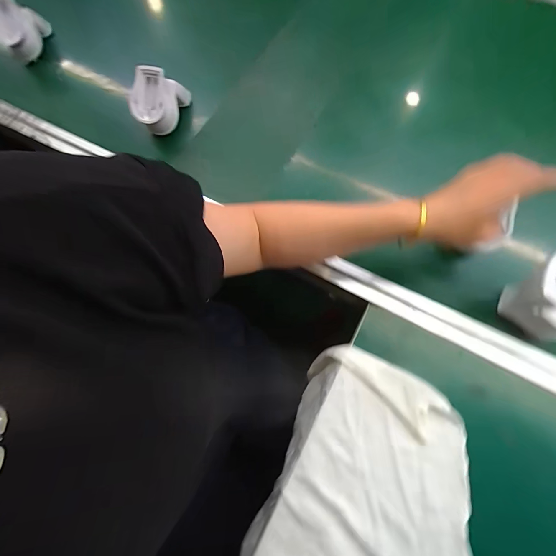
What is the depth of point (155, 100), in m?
0.48
